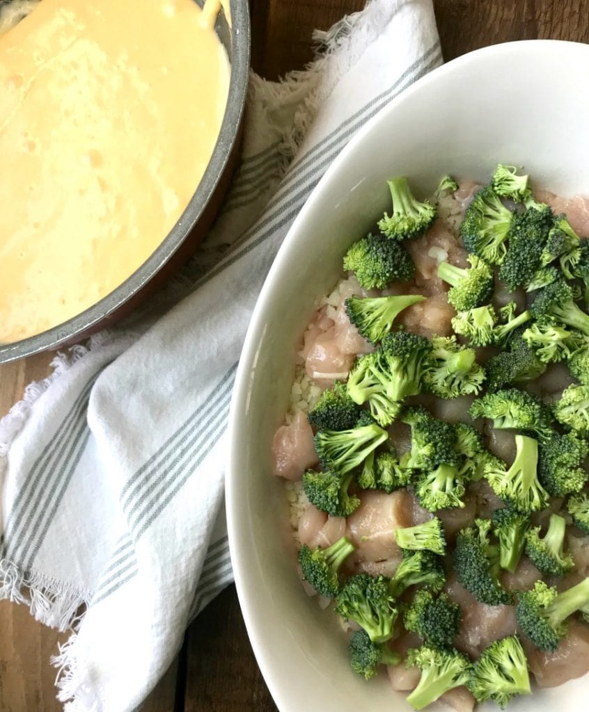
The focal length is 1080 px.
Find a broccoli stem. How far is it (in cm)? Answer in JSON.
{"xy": [555, 535], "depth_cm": 51.9}
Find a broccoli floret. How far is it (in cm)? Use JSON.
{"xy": [479, 564], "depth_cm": 51.2}
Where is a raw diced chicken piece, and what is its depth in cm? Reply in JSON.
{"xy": [479, 620], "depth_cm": 52.8}
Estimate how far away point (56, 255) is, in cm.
56.7
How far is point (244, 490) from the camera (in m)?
0.518
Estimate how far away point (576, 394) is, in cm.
51.4
